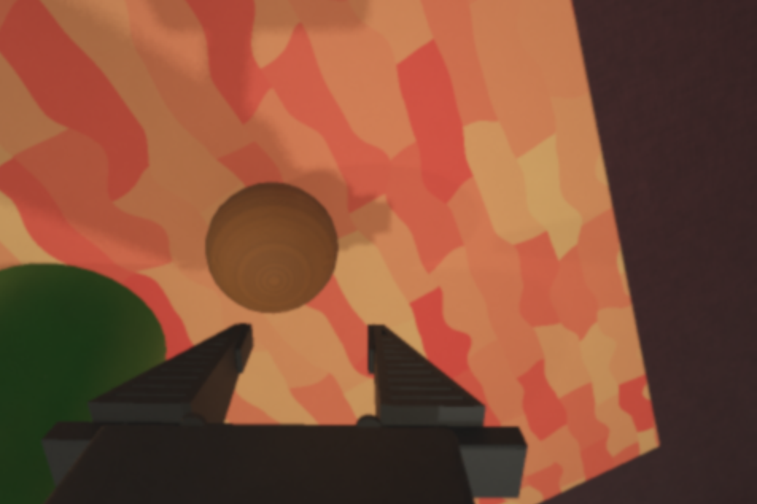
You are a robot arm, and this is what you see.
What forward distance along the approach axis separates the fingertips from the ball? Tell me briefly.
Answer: Around 17 mm to go.
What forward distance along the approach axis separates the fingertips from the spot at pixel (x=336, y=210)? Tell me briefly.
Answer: Around 71 mm to go.
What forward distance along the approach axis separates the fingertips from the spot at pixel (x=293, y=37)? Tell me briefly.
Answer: Around 60 mm to go.
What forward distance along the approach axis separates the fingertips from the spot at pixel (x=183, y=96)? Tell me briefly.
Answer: Around 54 mm to go.
